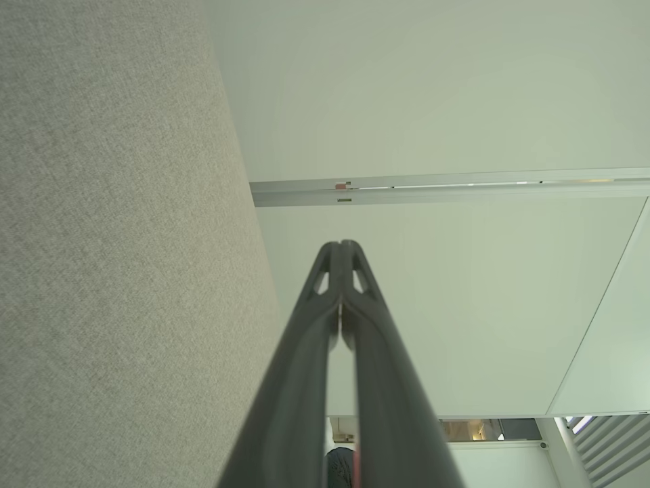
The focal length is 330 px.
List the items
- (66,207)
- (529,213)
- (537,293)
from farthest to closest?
1. (537,293)
2. (529,213)
3. (66,207)

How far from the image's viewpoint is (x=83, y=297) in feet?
0.59

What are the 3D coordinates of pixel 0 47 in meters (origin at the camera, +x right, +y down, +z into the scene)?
(-0.138, -0.083, 0.131)

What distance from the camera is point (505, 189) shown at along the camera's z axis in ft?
2.35

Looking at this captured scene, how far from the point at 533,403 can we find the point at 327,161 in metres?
1.12

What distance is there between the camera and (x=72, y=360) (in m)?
0.17

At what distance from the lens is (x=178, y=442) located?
0.27 metres

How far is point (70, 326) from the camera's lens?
0.564ft

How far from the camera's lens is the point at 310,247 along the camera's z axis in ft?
2.90

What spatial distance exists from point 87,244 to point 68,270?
0.02 m

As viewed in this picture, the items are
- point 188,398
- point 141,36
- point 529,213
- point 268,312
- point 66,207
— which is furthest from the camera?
point 529,213

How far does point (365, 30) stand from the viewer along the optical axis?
58.2 centimetres

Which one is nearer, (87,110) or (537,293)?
(87,110)

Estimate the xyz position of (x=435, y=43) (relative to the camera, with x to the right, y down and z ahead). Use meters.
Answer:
(0.201, -0.365, 0.580)

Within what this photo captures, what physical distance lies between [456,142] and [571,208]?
1.030ft

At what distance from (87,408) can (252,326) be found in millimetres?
261

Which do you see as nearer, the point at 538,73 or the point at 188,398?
the point at 188,398

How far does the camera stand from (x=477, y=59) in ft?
1.92

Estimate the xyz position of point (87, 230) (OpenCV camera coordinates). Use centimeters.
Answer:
(-13.0, -0.8, 17.9)

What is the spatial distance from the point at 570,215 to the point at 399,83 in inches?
19.59

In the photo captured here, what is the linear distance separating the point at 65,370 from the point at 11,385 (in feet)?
0.09

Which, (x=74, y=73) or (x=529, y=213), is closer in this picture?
(x=74, y=73)

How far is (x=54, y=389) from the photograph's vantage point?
16.4cm
